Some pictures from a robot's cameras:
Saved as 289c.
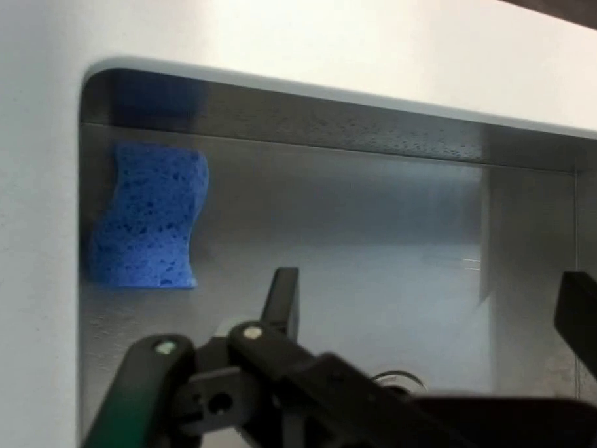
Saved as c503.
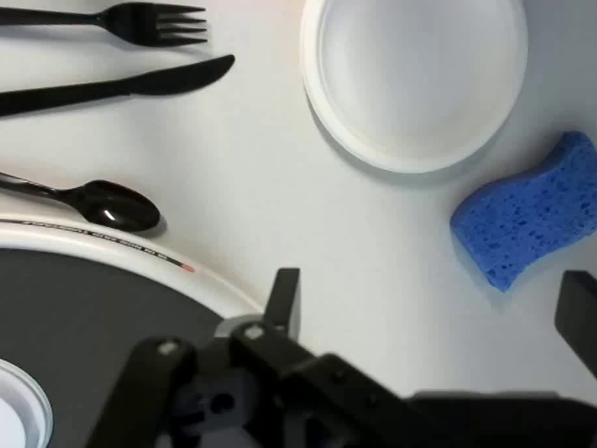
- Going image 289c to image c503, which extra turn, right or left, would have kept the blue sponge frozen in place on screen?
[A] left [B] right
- [B]
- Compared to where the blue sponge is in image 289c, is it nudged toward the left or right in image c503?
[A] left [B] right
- [B]
